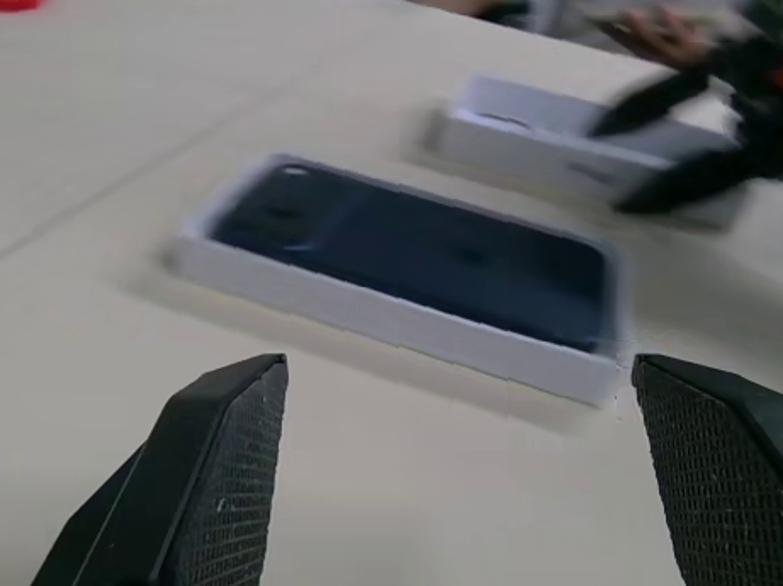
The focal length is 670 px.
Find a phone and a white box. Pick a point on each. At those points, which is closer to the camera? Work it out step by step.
Phone: pixel (469, 264), depth: about 25.9 cm
White box: pixel (566, 372), depth: about 23.2 cm
Comparison: 23.2 < 25.9
Answer: white box
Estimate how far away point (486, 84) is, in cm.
43.1
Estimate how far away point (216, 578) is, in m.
0.069
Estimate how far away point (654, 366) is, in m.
0.097
